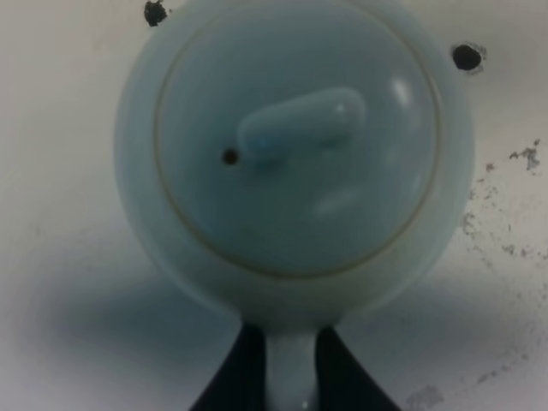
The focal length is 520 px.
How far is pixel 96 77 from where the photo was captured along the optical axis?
0.525 ft

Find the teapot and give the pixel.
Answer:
[294,146]

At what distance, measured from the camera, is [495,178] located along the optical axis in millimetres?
156

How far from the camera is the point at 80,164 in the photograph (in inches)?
6.31

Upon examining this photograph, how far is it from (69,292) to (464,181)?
12.4cm

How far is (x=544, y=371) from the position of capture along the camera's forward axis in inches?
6.14

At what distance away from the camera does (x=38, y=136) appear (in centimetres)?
16.1

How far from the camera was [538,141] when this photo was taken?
155mm

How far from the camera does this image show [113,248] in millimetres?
160

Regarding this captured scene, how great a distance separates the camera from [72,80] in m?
0.161

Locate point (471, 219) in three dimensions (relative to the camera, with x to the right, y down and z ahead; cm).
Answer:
(5.9, 0.5, 15.7)

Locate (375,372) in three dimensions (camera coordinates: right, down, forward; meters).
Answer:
(0.031, 0.051, 0.159)

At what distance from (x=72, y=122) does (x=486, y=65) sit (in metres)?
0.126

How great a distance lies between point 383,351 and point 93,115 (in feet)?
0.372

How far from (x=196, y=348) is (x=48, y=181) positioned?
0.224ft
